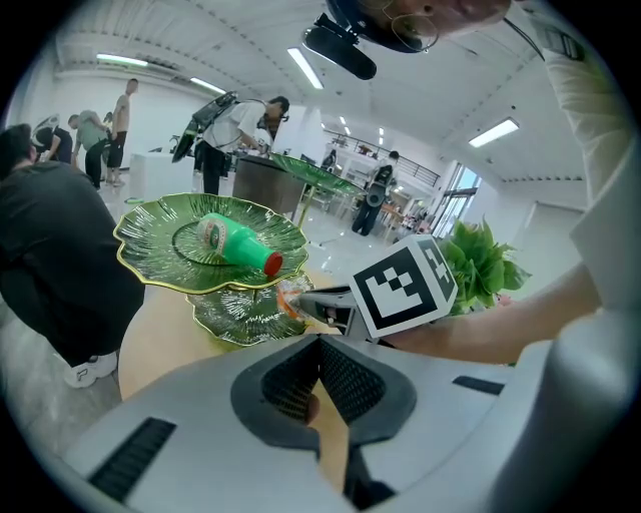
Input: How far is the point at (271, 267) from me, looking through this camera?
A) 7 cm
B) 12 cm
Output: B)
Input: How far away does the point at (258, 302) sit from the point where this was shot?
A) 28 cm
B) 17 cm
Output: A)
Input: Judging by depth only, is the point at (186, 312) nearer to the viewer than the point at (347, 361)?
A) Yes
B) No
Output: B)
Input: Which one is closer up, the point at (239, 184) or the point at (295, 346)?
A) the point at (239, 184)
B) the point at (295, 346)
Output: B)
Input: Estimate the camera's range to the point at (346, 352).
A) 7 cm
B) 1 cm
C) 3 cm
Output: A)
